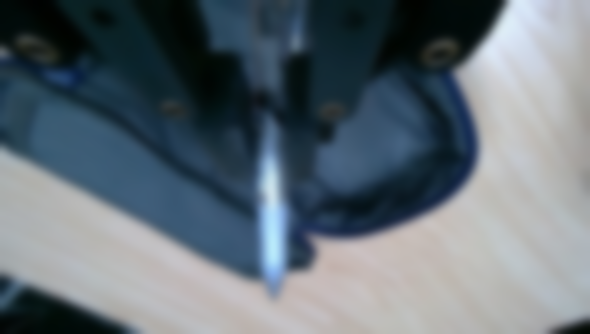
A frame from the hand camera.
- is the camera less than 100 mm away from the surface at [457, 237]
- no
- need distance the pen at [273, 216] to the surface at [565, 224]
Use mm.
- 254 mm
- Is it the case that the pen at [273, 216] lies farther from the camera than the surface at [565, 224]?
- no
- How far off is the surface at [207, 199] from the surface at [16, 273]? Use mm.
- 252 mm
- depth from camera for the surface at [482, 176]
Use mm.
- 216 mm
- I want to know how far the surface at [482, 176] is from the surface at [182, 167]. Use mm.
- 204 mm
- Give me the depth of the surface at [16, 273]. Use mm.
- 288 mm
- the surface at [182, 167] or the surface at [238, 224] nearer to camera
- the surface at [182, 167]
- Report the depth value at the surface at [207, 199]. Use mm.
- 185 mm
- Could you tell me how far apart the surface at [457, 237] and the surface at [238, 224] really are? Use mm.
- 180 mm
